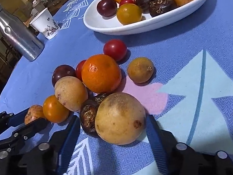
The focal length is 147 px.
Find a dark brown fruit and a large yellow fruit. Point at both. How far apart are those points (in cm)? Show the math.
Dark brown fruit: at (89, 115), depth ≈ 14.9 cm
Large yellow fruit: at (120, 118), depth ≈ 10.9 cm
Difference across the image ≈ 3.2 cm
Depth difference = 14.9 − 10.9 = 4.0 cm
Distance = √(difference across the image² + depth difference²) = √(3.2² + 4.0²) = 5.1 cm
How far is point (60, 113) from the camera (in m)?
0.174
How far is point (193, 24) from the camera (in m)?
0.172
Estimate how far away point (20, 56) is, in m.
1.801
